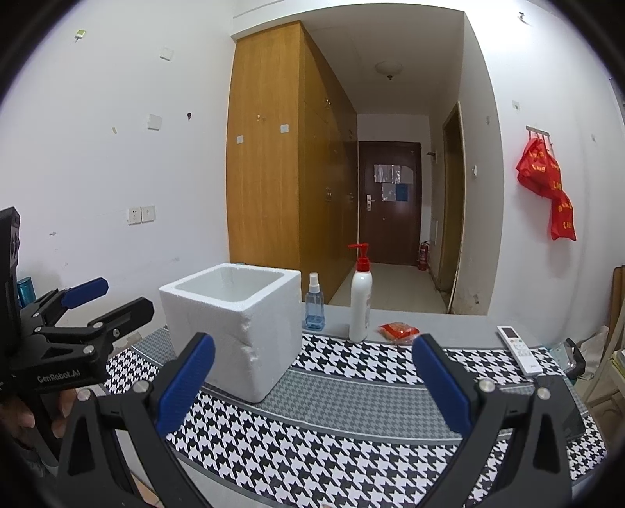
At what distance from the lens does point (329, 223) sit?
7.310ft

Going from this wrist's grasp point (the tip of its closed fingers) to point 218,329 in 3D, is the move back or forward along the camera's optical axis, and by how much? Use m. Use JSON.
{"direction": "forward", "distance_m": 0.151}

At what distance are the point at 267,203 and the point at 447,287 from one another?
2.285m

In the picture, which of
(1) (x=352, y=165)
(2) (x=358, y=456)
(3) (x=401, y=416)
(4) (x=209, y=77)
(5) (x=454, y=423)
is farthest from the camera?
(1) (x=352, y=165)

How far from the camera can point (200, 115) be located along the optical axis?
1228 mm

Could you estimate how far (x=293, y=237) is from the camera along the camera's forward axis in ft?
5.131

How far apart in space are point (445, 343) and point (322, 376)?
273mm

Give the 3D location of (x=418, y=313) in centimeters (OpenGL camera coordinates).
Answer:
(27.4, -12.4, -56.9)

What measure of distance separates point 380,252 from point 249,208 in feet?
8.916

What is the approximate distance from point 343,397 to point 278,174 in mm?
1438

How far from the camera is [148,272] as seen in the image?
3.514 ft

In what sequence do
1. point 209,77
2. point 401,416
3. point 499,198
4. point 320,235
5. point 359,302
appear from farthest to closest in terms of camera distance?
point 320,235
point 209,77
point 499,198
point 359,302
point 401,416

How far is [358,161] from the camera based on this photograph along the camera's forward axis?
3577 millimetres

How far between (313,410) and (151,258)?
120.5 cm

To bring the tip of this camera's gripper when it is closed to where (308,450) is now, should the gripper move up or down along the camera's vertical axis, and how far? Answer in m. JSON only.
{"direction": "down", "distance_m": 0.187}

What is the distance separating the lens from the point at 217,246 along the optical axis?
161.6cm

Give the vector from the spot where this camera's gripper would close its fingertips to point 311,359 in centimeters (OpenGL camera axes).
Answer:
(-0.3, -13.5, -28.8)

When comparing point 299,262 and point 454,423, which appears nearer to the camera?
point 454,423

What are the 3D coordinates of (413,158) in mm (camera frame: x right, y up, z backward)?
(1593, 1704, -3272)

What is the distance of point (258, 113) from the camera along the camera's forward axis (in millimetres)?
1405

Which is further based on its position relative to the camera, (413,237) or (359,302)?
(413,237)

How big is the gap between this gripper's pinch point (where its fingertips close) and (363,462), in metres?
0.214

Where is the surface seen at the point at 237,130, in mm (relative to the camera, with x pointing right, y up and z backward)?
(-553, 988, -1488)

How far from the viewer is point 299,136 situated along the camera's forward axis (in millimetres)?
1377

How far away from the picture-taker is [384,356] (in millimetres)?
414

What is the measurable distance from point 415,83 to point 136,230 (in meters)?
3.082

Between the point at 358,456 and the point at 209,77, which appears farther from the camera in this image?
the point at 209,77
